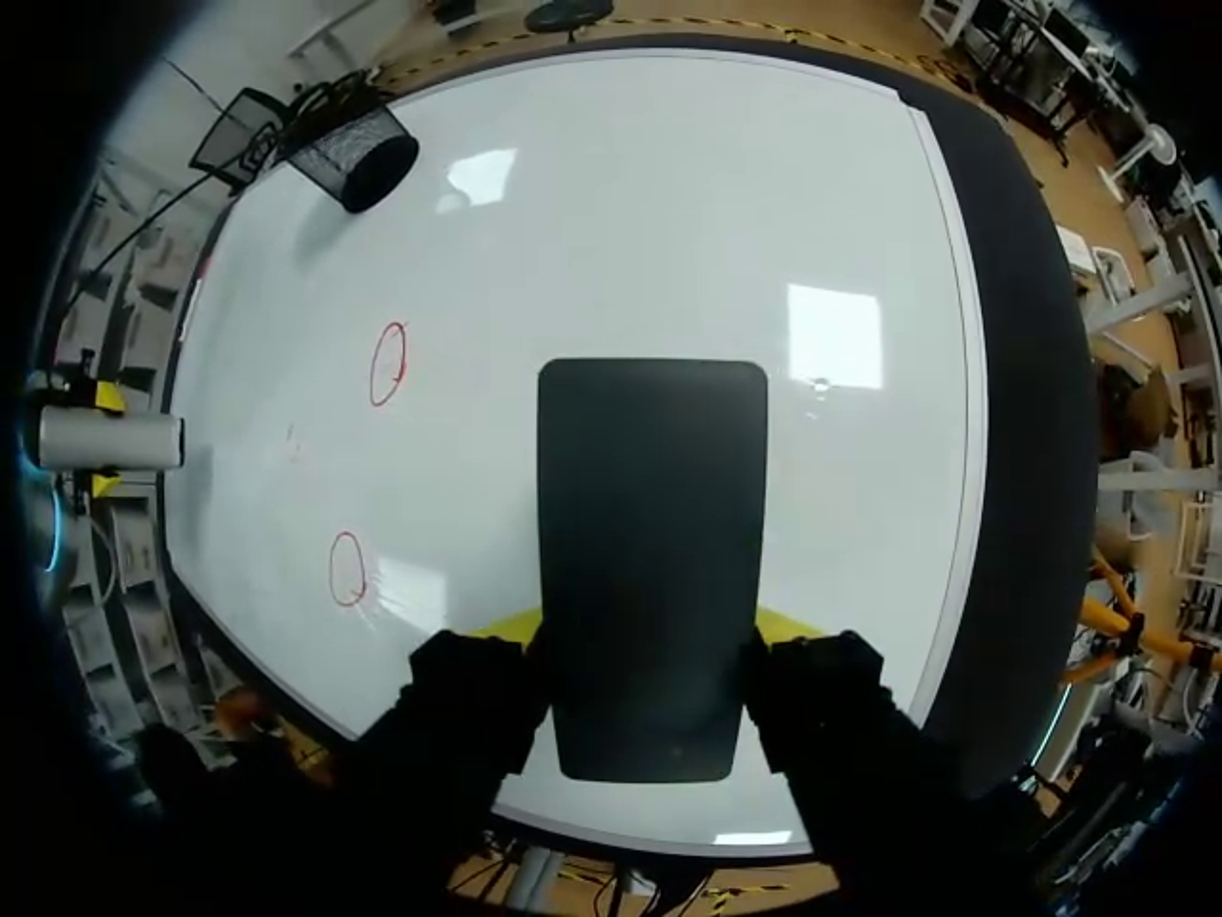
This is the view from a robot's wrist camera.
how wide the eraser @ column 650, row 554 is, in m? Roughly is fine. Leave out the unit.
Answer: 0.05
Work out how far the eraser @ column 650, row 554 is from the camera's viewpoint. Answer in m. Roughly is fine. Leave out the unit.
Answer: 0.08
